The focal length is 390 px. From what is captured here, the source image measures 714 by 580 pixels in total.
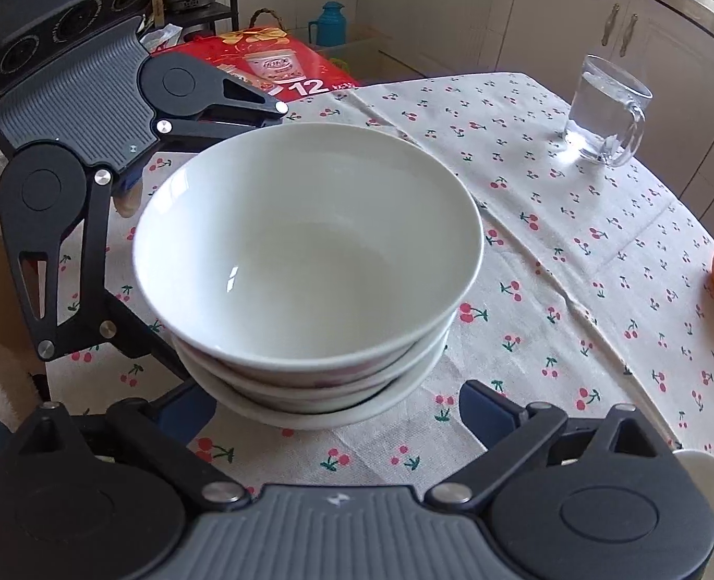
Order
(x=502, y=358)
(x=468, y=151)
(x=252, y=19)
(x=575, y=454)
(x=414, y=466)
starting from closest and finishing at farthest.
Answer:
(x=575, y=454), (x=414, y=466), (x=502, y=358), (x=468, y=151), (x=252, y=19)

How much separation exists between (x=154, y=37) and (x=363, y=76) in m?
1.010

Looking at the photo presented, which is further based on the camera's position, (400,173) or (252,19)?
(252,19)

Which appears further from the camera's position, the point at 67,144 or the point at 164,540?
the point at 67,144

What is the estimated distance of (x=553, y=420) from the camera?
83mm

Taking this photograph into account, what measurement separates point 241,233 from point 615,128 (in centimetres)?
36.0

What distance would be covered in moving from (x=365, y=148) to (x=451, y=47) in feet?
4.662

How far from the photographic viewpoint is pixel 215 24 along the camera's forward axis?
3.557ft

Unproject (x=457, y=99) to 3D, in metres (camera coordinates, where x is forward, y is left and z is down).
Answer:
(0.363, -0.107, -0.199)

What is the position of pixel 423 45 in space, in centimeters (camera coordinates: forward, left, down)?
(133.2, -27.8, -98.6)

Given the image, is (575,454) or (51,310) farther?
(51,310)

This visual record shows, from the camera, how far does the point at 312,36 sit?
4.504 ft

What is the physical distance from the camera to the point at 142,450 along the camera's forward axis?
64mm

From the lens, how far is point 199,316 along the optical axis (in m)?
0.117

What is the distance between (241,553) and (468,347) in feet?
0.575

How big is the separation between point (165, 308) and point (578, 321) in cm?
22.6

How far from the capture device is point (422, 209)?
0.139 metres

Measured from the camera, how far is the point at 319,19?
4.267 ft

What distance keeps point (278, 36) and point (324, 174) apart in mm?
516

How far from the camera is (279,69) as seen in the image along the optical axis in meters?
0.428

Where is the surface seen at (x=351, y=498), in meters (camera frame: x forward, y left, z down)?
(0.055, 0.001, 0.033)

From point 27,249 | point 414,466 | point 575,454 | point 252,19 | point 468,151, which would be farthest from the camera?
point 252,19

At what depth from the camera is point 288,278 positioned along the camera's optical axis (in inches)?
5.84
